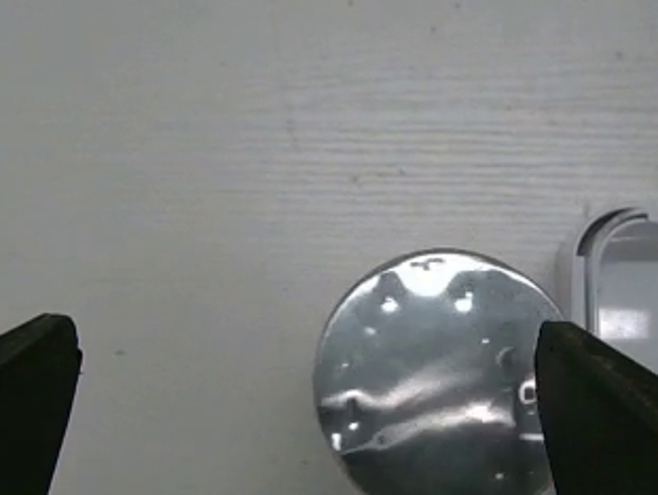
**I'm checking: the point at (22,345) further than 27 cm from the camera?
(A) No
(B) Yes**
(A)

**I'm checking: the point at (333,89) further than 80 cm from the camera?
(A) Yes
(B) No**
(B)

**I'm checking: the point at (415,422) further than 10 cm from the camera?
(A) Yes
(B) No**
(A)

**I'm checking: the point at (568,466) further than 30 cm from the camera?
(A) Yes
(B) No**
(B)

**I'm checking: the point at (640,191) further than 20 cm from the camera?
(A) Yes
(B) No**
(A)

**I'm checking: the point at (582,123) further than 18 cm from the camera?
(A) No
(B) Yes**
(B)

